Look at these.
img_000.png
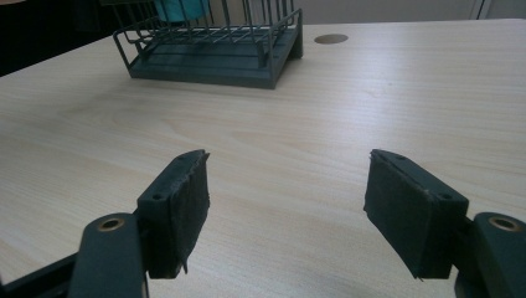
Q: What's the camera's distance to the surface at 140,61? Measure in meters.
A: I'd estimate 0.383 meters.
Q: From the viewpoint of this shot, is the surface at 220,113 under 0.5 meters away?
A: Yes.
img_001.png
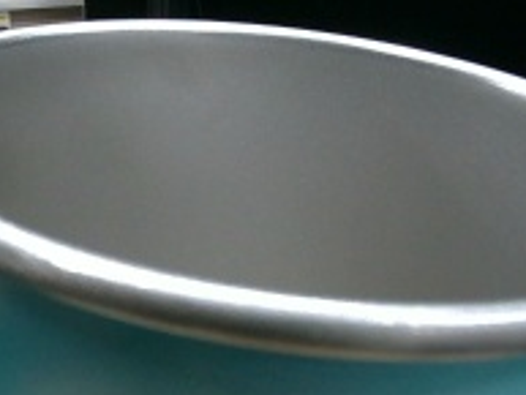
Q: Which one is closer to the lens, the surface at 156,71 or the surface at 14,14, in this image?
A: Closer: the surface at 156,71
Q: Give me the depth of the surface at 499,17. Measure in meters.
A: 0.965 meters from the camera.
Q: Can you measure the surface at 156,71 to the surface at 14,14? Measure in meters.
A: Close to 1.659 meters.
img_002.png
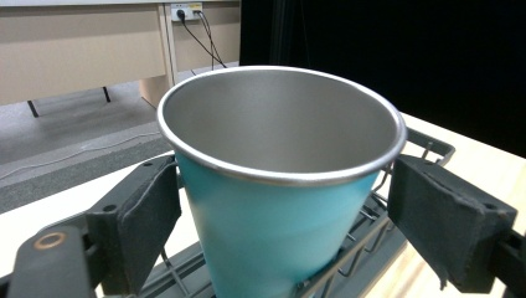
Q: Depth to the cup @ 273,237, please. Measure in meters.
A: Roughly 0.086 meters from the viewpoint.
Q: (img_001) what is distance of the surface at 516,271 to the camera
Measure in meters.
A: The camera is 0.091 meters from the surface at 516,271.
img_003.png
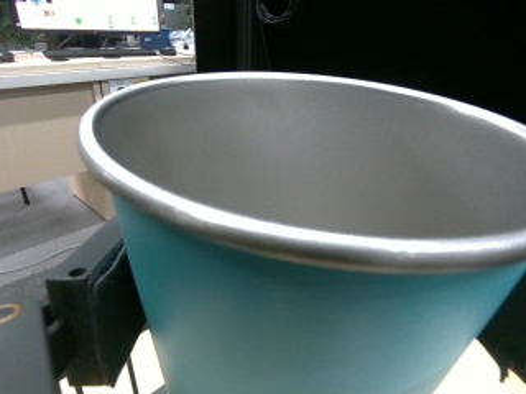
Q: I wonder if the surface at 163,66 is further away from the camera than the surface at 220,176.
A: Yes.
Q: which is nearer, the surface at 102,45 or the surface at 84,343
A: Closer: the surface at 84,343
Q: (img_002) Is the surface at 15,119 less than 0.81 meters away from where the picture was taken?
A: No.
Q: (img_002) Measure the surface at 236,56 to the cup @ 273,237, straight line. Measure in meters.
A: It's about 1.744 meters.
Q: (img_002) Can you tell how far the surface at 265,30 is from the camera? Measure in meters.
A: Somewhere near 1.297 meters.
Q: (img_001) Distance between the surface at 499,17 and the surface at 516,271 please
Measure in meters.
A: I get 0.971 meters.
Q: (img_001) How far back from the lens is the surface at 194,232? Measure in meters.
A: That's 0.130 meters.
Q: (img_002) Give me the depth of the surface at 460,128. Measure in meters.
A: Close to 0.820 meters.
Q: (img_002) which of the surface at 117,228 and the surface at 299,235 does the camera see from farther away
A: The farther one is the surface at 299,235.
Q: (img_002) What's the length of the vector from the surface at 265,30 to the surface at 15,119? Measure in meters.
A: The distance is about 1.618 meters.
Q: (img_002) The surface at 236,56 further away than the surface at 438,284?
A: Yes.
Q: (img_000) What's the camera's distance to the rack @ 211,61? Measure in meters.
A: 0.338 meters.
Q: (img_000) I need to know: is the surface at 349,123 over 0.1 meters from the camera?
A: Yes.
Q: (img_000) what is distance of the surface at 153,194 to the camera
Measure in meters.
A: I'd say 0.068 meters.
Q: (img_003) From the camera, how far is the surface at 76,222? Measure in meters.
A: 1.742 meters or so.
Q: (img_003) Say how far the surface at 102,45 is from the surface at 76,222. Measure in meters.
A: They're about 0.869 meters apart.
